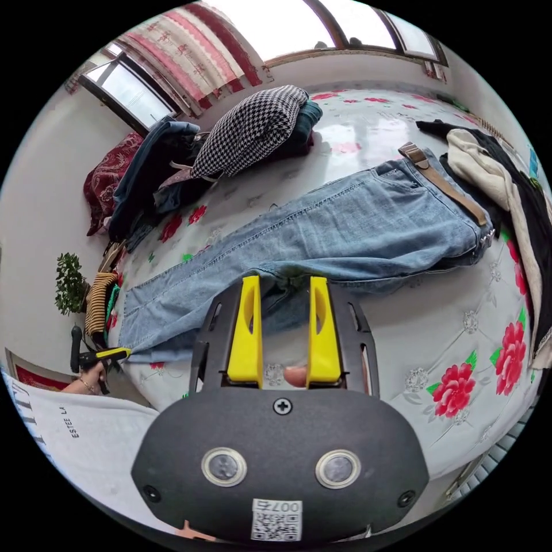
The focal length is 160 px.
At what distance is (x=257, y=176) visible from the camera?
0.41 m

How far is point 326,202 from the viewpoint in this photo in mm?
245

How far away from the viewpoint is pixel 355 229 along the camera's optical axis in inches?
8.20

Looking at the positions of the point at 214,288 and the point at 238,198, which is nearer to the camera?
the point at 214,288

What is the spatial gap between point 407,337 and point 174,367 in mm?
424

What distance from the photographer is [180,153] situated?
0.38 metres

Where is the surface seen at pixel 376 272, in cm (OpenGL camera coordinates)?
(11.8, 1.2, -17.4)

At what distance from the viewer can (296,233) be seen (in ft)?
0.82

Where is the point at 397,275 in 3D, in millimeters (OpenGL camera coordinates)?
(144, 8, -164)

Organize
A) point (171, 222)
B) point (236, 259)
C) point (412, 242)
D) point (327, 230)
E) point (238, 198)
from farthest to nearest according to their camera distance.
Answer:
point (171, 222)
point (238, 198)
point (236, 259)
point (327, 230)
point (412, 242)

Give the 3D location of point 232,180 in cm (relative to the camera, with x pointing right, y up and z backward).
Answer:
(-14.6, 32.6, -45.3)

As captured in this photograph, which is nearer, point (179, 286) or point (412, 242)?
point (412, 242)

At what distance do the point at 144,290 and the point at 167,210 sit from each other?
11.58 inches

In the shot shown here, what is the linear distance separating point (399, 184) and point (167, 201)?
2.105 feet

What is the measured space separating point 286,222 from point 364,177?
0.535 feet

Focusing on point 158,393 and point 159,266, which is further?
point 159,266

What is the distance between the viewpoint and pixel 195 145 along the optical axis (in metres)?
0.41

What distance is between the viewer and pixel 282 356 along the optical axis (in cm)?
21.6

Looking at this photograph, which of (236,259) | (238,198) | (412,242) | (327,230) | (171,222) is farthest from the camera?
(171,222)

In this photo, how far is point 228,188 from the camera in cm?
44.3

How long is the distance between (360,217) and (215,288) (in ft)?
0.88

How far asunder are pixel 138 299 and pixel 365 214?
67.2cm

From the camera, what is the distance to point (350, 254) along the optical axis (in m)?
0.20
